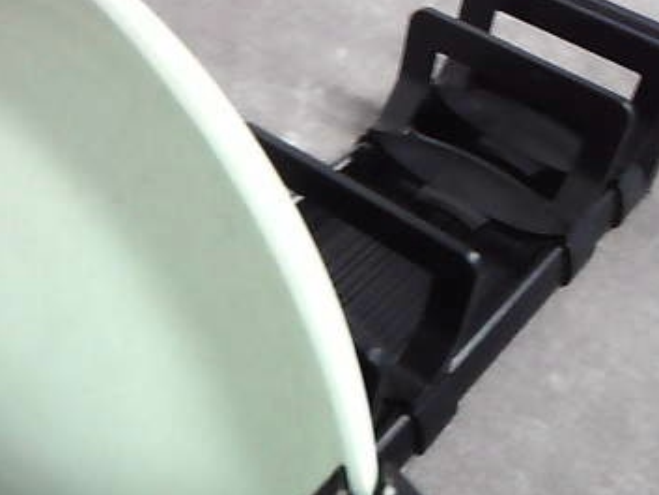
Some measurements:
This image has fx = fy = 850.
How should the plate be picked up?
Grip it by its rim.
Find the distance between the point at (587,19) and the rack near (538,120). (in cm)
4.8
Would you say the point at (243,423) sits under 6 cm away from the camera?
No
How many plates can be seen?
There is one plate.
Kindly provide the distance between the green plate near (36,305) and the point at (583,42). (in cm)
29.9
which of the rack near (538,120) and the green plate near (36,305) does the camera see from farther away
rack
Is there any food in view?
No, none.
